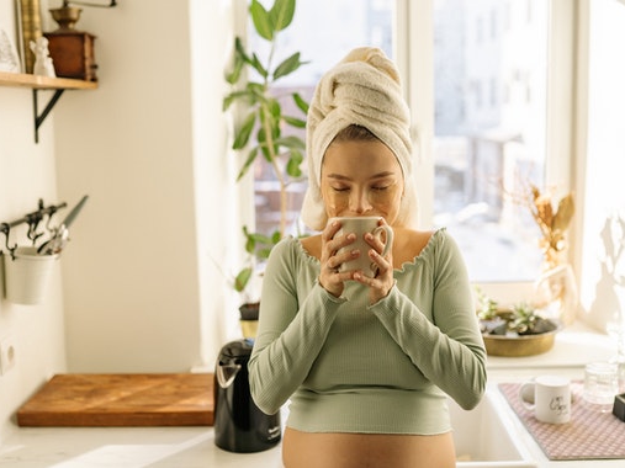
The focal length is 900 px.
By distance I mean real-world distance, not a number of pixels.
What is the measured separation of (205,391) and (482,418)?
2.18 feet

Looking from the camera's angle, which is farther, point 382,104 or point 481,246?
point 481,246

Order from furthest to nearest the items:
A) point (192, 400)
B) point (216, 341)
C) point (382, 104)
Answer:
point (216, 341) → point (192, 400) → point (382, 104)

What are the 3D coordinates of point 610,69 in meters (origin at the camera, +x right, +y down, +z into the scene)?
(0.83, -0.46, 2.49)

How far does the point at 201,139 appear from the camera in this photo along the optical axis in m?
2.33

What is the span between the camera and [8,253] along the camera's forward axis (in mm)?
1916

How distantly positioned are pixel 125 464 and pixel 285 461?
507mm

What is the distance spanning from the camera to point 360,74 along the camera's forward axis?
4.45ft

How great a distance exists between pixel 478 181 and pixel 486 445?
0.99 metres

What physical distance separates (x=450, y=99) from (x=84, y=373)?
1.36 metres

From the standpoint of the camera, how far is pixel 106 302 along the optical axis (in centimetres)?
233

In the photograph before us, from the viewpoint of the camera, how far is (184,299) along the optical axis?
233 centimetres

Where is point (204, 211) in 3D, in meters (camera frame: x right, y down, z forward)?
(-0.28, -0.06, 2.36)

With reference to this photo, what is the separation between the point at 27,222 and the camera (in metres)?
1.98

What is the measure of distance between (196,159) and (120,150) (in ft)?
0.63

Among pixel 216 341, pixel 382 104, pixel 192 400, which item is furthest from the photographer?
pixel 216 341

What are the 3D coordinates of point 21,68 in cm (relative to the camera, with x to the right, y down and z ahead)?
(-65, -37, 201)

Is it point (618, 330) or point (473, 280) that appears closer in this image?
point (618, 330)

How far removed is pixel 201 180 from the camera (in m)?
2.33

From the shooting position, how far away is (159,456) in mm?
1855

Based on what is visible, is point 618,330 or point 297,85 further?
point 297,85

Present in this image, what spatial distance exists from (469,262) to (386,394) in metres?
1.56

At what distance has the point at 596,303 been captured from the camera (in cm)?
265
